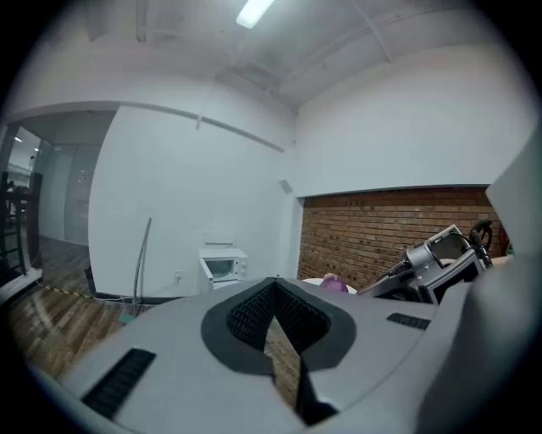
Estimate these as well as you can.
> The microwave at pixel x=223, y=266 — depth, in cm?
125.6 centimeters
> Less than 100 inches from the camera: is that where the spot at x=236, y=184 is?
Yes
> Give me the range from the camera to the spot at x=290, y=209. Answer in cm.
180.8 centimeters
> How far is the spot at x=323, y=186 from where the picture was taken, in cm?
144.8 centimeters
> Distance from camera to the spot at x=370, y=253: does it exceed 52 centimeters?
Yes
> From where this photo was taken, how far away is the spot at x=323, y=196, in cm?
162.8 centimeters
